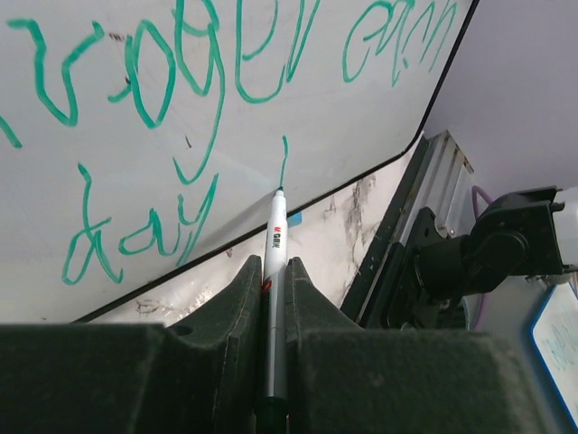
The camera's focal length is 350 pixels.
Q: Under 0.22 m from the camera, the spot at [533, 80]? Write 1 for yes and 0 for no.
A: 0
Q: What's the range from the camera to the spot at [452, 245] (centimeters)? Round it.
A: 36 cm.
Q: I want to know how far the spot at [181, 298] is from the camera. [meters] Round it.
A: Around 0.22 m.
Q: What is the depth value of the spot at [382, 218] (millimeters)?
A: Roughly 400 mm.
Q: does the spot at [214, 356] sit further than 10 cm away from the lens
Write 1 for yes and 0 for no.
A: 0
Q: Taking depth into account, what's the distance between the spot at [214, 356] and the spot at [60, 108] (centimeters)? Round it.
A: 9 cm or so.
